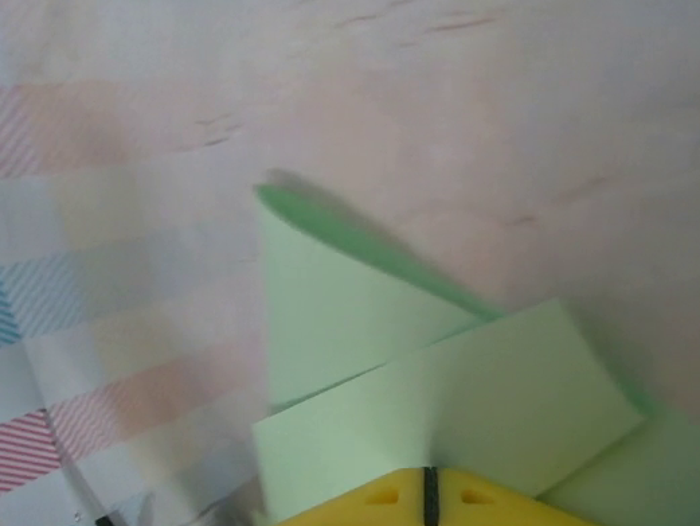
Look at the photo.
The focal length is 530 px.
Question: How much left-right adjustment before the fingers are lined up with the green paper at (x=676, y=487) in cm? Round it.
Answer: right 3 centimetres

Question: Do the fingers need to come up or go down in the wrist cam's view to aim at the green paper at (x=676, y=487)?
Answer: up

Question: What's the distance to the green paper at (x=676, y=487) from the camera position in cm? Round it.
Answer: 6 centimetres

